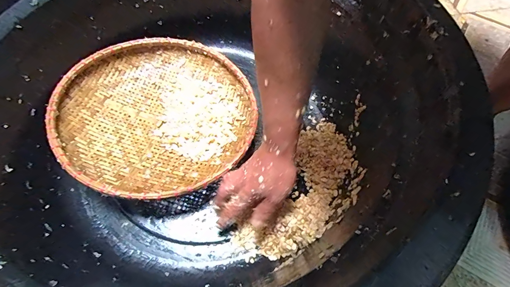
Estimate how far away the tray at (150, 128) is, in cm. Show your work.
Endpoints: (45, 118), (257, 118)
Actual span: about 40.6 cm
Span in pixels = 257 - 45 = 212 px
Focal length: about 270 px
Distance = focal length * actual span / span in pixels = 270 * 40.6 / 212 = 51.7 cm
